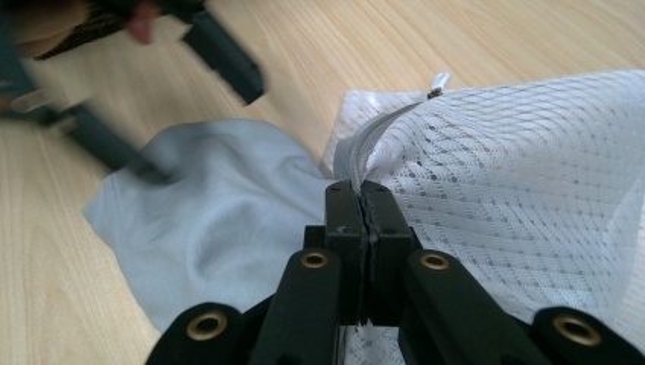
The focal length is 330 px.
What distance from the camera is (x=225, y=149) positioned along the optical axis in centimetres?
21.1

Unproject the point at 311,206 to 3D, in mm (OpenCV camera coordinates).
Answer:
(-6, 14, 195)

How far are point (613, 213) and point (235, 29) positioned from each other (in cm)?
29.3

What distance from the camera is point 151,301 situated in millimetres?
179

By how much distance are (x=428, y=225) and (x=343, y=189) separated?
3.30 inches

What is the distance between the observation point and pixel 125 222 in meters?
0.197

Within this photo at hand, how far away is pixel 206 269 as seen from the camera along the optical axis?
177 mm

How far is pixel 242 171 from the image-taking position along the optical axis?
203mm

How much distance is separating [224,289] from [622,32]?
0.352 meters

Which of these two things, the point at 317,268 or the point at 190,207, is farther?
the point at 190,207

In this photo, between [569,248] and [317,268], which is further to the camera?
[569,248]

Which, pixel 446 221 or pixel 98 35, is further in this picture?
pixel 98 35

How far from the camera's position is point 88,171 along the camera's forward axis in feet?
0.716

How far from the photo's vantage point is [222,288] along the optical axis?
0.575ft

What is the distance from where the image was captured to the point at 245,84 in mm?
151

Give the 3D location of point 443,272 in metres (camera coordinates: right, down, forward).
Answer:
(0.024, 0.018, 0.066)

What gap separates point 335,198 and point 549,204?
0.492ft
